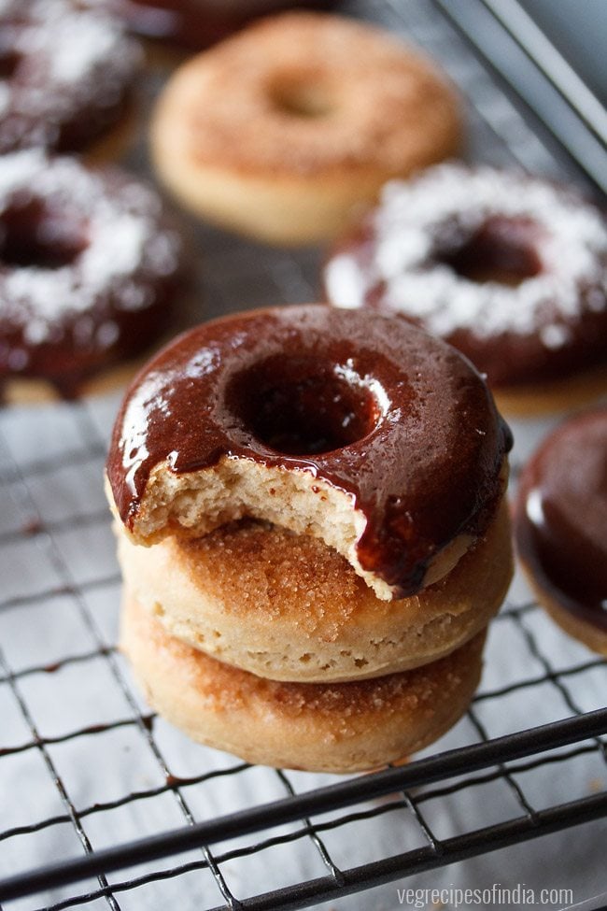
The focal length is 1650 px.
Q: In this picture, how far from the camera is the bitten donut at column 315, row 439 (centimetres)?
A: 35.4 cm
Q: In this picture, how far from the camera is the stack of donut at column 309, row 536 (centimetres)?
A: 33.6 cm
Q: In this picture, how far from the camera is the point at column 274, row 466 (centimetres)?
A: 32.1 cm
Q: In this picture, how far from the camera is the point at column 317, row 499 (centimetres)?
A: 32.3 cm
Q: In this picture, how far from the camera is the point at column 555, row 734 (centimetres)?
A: 31.0 cm
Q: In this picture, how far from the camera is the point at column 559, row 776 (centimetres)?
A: 39.7 cm
